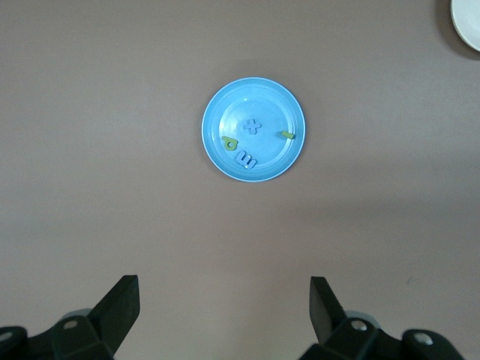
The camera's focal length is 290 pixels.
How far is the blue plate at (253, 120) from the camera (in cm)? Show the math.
Real span ≈ 20.0 cm
Edges: (253, 77), (253, 181)
Span in pixels = 181 − 77 = 104 px
Depth = focal length × real span ÷ span in pixels = 290 × 20.0 ÷ 104 = 55.8 cm
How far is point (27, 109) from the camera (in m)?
0.601
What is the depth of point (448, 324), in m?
0.624
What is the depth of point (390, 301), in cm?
62.3
